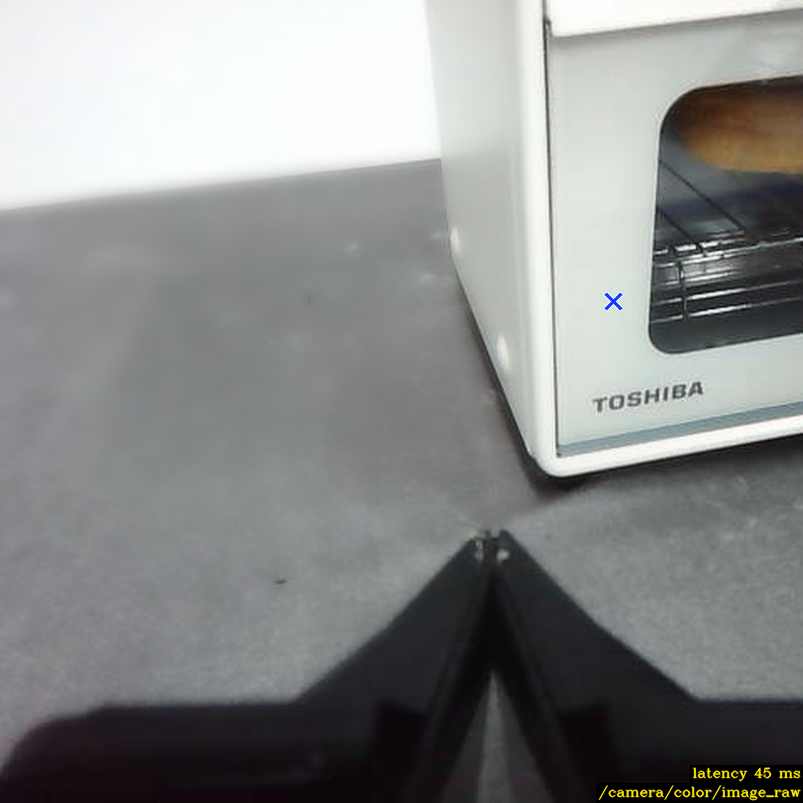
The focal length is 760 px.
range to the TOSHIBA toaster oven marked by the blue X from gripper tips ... 5.5 inches.
